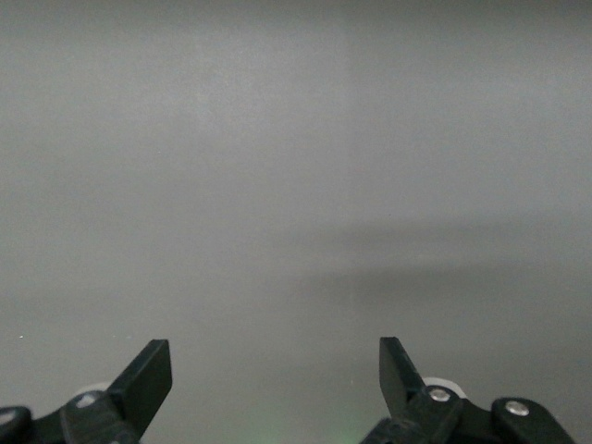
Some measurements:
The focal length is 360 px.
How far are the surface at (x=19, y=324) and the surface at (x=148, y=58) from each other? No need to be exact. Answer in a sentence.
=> The distance of the surface at (x=19, y=324) from the surface at (x=148, y=58) is about 484mm.
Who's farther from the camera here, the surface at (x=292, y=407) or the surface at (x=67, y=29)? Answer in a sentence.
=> Checking the surface at (x=292, y=407) against the surface at (x=67, y=29), the farther from the camera turns out to be the surface at (x=292, y=407).
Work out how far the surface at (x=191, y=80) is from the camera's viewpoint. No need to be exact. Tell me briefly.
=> Measured from the camera, the surface at (x=191, y=80) is 506mm away.
